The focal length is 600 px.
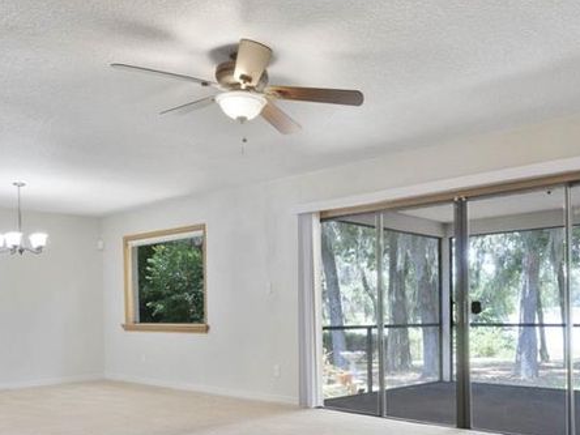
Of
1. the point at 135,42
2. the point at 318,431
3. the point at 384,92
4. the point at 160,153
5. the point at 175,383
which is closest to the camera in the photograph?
the point at 135,42

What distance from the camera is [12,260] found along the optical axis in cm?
844

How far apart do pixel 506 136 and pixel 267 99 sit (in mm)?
2217

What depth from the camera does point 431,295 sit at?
5.43m

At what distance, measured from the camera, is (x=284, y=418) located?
535 cm

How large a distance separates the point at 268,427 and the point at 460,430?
162 centimetres

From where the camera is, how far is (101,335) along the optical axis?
9160 mm

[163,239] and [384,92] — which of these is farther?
[163,239]

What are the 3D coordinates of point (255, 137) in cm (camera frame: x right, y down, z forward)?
(-25, -62, 508)

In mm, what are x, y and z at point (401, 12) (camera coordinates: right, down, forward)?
(535, -935, 2889)

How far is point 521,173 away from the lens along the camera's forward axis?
14.6 ft

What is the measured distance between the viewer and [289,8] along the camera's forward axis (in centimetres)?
289

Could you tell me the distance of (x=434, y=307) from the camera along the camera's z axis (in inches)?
213

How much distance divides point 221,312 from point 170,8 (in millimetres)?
4758

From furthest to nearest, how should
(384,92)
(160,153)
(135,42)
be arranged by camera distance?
(160,153) → (384,92) → (135,42)

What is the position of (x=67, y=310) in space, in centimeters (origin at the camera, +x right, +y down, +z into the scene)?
(-307, 136, 884)

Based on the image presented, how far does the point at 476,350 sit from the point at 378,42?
9.07ft

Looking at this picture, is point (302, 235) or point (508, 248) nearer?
point (508, 248)

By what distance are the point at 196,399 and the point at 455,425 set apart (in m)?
3.14

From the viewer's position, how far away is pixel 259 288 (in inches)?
265

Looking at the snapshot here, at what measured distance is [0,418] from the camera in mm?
5928

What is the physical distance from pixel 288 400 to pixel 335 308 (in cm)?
112

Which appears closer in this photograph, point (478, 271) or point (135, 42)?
point (135, 42)
